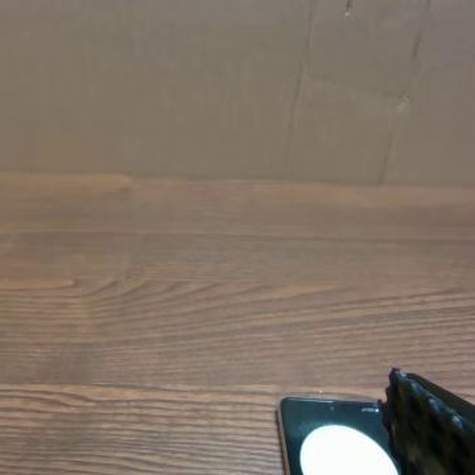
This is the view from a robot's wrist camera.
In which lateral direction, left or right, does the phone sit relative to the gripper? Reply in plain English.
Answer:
From what I can see, right.
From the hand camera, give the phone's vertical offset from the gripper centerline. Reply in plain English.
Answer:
Looks like 15.7 cm down.
